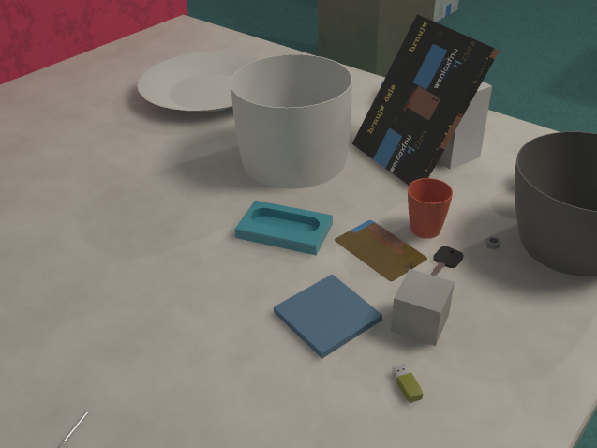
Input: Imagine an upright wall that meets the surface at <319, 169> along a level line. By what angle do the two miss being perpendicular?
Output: 85 deg
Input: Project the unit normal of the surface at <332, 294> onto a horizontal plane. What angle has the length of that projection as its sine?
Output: 0 deg
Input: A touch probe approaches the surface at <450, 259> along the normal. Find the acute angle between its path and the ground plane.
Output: 90 deg
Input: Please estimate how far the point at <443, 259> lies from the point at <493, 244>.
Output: 5.7 cm
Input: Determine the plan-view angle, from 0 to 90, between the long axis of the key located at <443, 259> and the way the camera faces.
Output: 40 deg
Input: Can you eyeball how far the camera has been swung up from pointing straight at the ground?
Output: 52 deg
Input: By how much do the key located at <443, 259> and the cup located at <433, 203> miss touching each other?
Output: 1.8 cm
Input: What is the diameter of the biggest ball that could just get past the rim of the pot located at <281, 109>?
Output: 14.0 cm
